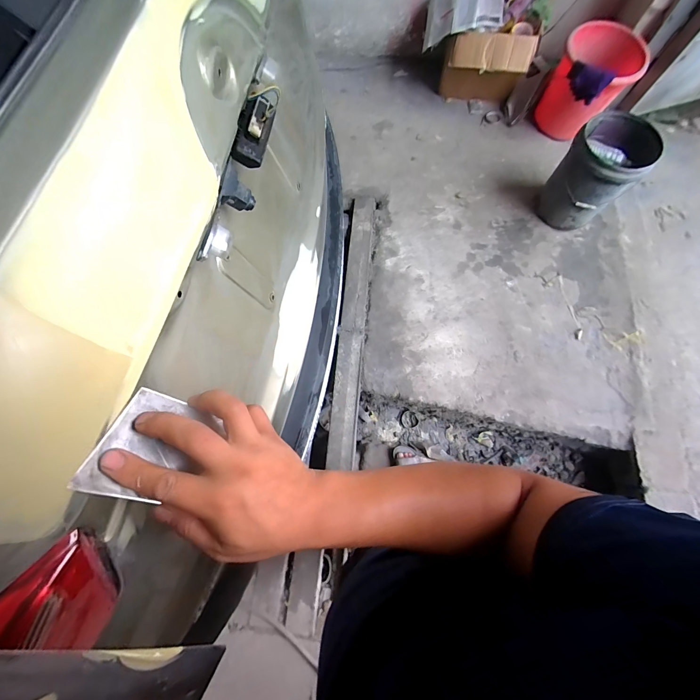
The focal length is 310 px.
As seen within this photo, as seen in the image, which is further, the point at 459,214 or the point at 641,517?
the point at 459,214

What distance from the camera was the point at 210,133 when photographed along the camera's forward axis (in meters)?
0.29

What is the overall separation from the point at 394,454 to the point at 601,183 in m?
1.50

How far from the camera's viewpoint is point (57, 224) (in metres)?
0.18

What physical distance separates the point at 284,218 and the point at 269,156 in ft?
0.30

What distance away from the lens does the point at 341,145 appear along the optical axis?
1824mm

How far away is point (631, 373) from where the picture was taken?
4.847 ft

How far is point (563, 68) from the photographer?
155.9 centimetres

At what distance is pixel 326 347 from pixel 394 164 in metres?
1.46

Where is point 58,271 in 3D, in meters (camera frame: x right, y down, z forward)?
(-0.172, -0.046, 0.184)

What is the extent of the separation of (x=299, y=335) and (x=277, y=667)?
4.097 feet

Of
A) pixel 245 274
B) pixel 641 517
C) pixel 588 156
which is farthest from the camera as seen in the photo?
pixel 588 156

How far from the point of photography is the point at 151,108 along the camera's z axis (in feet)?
0.75

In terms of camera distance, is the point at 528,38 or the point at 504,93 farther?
the point at 504,93

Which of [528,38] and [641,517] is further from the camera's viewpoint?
[528,38]

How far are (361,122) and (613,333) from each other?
179.0 centimetres

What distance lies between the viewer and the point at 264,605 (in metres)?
1.15

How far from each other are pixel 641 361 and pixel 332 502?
6.214 ft

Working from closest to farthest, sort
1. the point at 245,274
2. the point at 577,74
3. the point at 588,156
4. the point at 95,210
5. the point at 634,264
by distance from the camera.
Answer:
the point at 95,210 → the point at 245,274 → the point at 588,156 → the point at 577,74 → the point at 634,264

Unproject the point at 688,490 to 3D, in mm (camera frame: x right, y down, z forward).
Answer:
(1305, 540, 1207)

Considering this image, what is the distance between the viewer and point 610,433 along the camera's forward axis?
138.5 cm

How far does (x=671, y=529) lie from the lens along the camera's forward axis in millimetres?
212

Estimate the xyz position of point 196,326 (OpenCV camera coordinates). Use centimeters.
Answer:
(-18.1, -2.8, 37.0)
